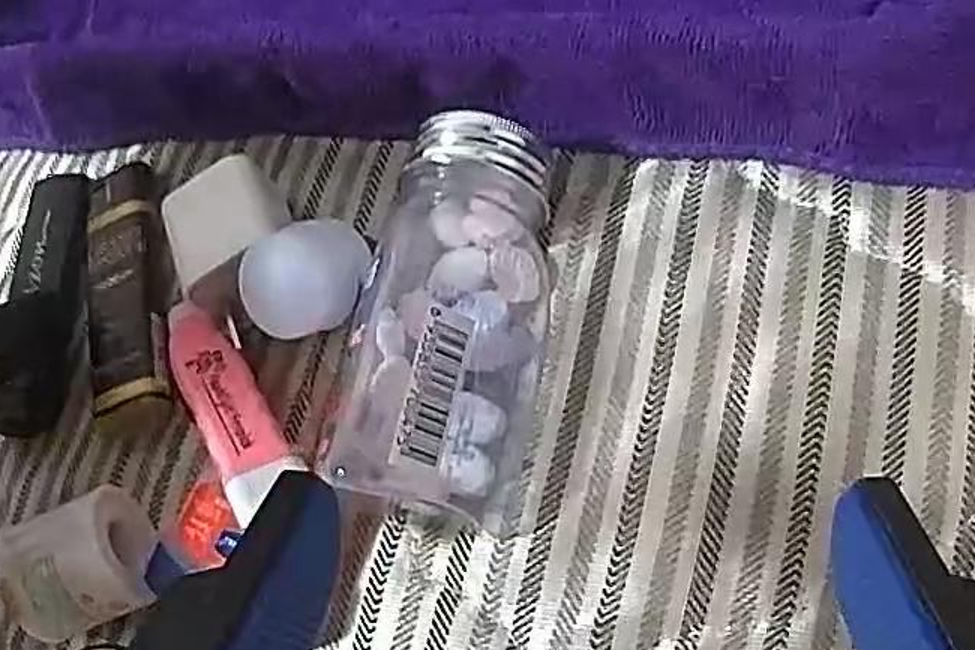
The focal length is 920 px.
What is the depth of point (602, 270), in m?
0.196
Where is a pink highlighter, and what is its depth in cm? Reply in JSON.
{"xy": [248, 448], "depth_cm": 16.4}
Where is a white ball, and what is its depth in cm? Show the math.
Location: (297, 278)
Edge pixels: (292, 223), (319, 331)
Size in pixels = √((319 - 292)² + (331 - 223)²) = 111 px
Actual size ≈ 2.3 cm
Depth = focal length · actual size / size in pixels = 920 · 2.3 / 111 = 19.1 cm
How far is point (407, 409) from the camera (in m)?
0.155
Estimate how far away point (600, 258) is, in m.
0.197
